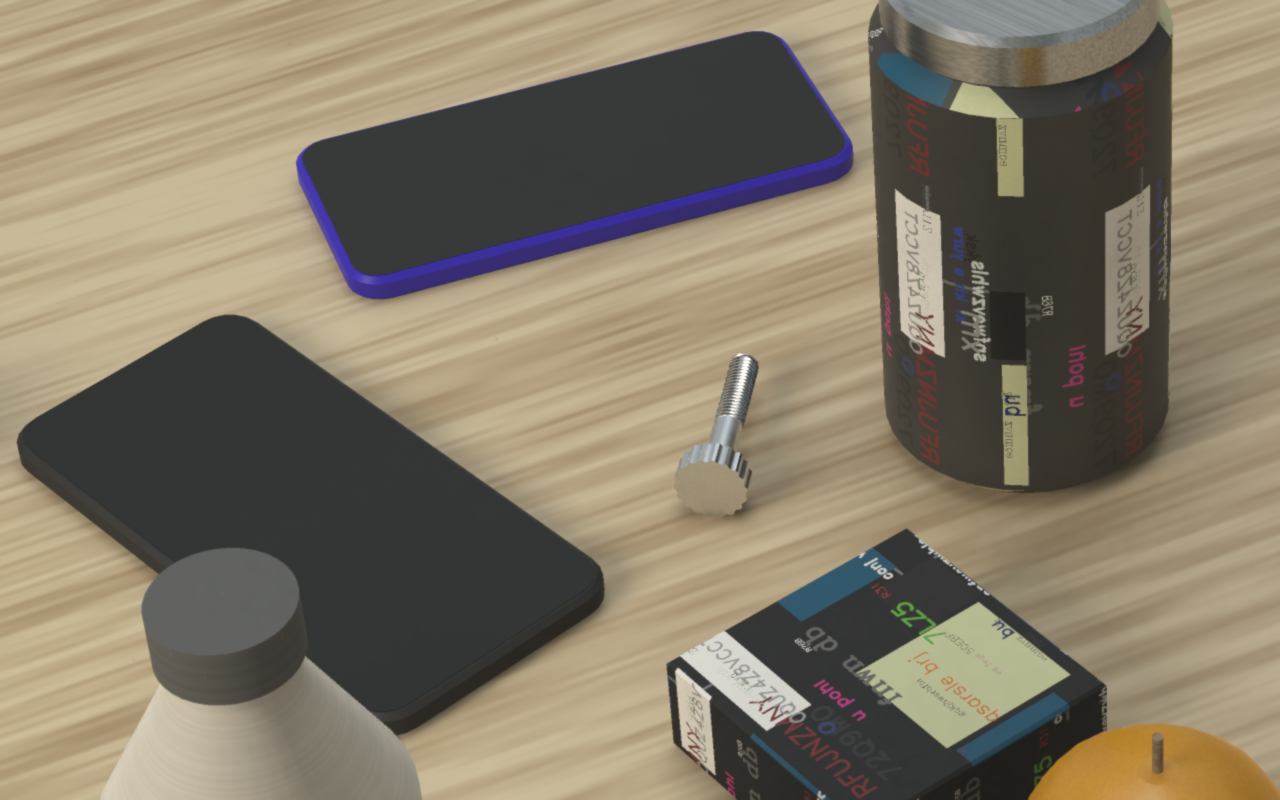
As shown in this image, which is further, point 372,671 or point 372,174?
point 372,174

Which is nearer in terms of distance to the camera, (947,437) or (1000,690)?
(1000,690)

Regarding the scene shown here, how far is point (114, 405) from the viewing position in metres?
1.120

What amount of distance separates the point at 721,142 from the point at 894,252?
15.3 centimetres

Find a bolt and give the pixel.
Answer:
(718, 460)

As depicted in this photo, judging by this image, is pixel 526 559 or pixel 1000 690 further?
pixel 526 559

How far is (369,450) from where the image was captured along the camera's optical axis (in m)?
1.098

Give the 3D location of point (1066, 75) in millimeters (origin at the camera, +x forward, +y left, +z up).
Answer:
(993, -100, 76)

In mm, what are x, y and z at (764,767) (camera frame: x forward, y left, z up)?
(980, -29, -85)

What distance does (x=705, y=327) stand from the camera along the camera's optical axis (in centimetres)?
114.0

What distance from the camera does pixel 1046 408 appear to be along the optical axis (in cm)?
105.3

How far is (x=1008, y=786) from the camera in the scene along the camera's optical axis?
0.979 metres

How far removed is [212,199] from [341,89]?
61 mm

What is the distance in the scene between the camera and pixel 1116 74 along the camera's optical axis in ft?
3.286

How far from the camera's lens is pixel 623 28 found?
125.2 centimetres

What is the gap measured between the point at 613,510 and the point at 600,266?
0.337ft

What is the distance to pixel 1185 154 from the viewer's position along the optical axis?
46.64 inches

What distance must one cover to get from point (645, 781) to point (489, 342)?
0.176 m
